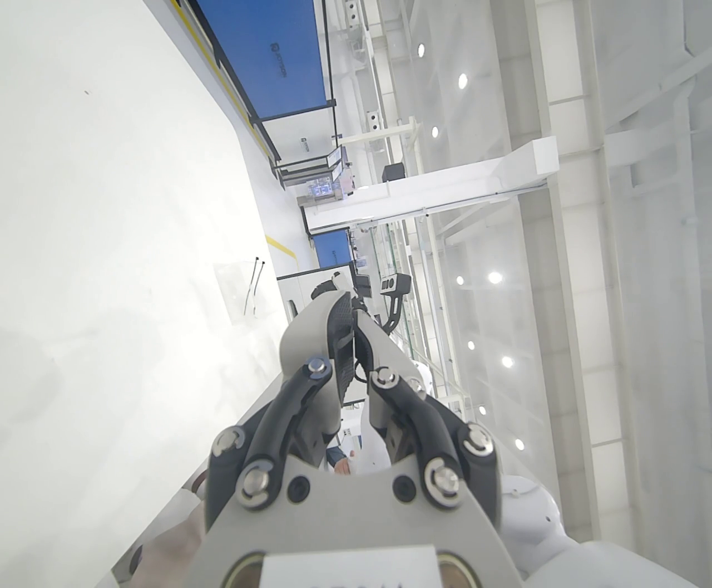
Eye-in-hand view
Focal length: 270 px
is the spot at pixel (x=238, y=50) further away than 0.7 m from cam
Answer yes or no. yes
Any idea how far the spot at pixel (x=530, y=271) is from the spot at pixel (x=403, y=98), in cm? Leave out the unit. 396.4
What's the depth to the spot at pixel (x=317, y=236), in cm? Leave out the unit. 466.3
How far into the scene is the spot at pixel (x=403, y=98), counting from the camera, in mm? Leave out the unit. 4598
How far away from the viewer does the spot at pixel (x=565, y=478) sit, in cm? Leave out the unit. 307.3
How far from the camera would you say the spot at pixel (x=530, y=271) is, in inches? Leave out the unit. 121.8
